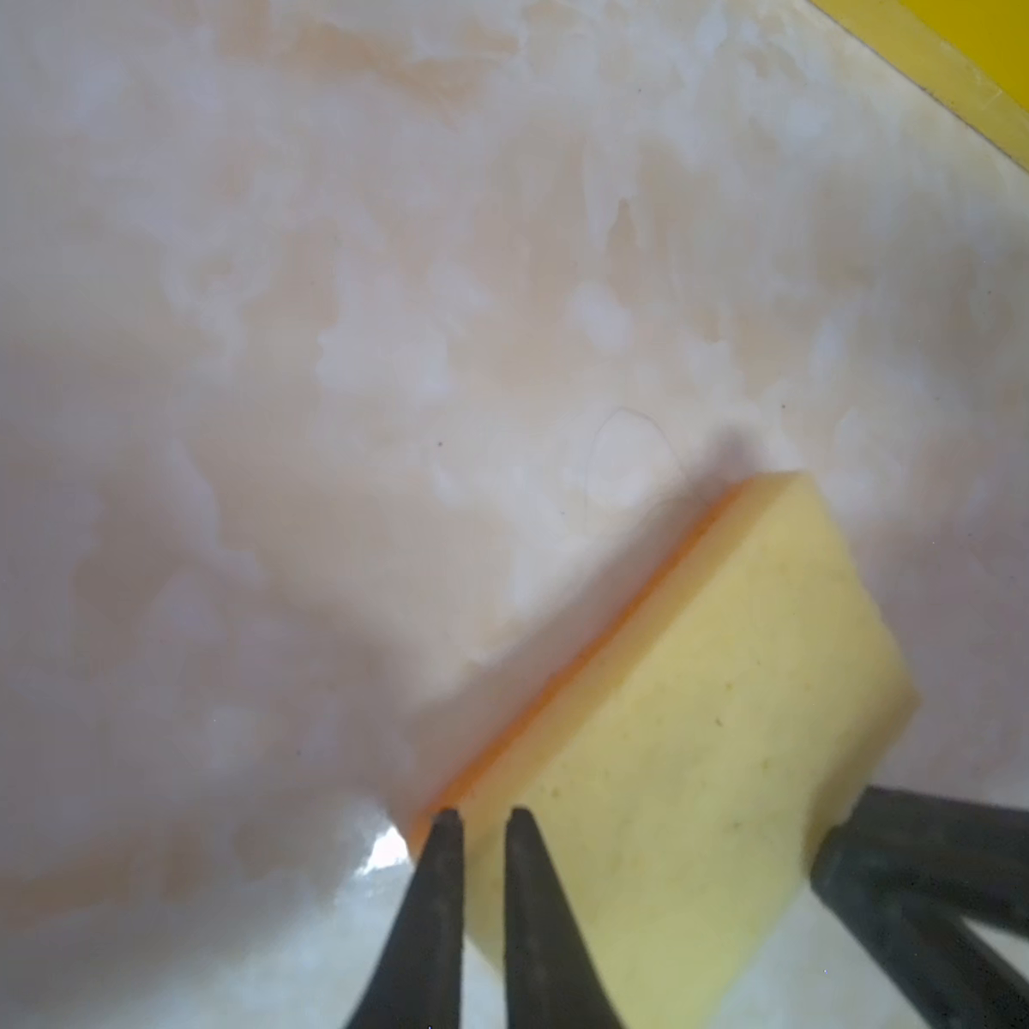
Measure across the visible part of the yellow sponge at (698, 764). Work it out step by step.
Real size ≈ 7.0 cm
Opposite edges: (583, 654), (807, 868)
Apparent size = √((807 - 583)² + (868 - 654)²) = 310 px
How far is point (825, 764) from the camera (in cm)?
13.4
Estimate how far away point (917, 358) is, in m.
0.18
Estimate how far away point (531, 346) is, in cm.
12.7
